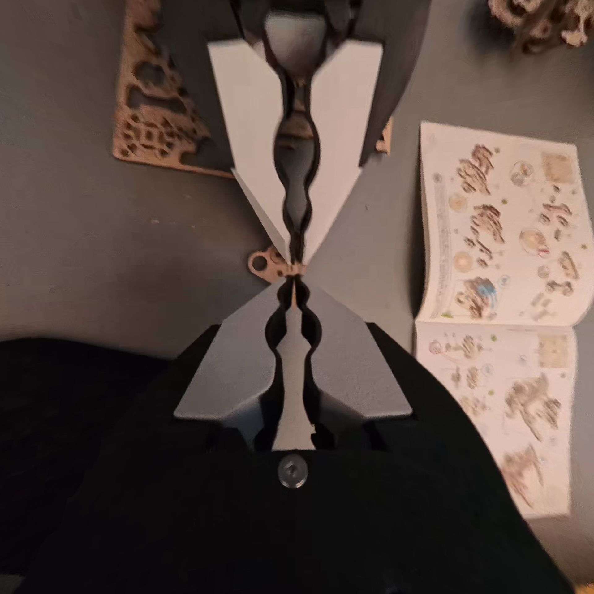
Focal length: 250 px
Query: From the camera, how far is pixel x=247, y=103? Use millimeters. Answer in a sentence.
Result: Measured from the camera, pixel x=247, y=103 is 100 mm away.
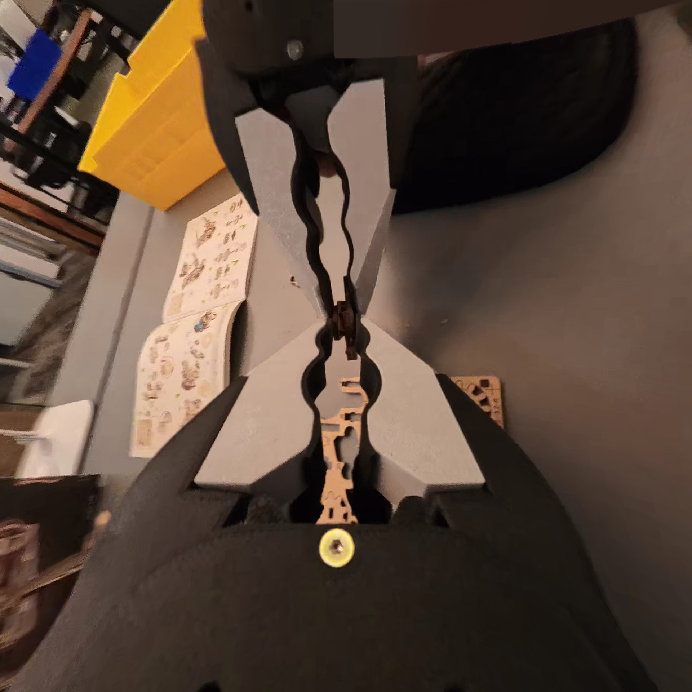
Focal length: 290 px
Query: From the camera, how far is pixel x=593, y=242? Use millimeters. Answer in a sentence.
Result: Measured from the camera, pixel x=593, y=242 is 153 mm away.
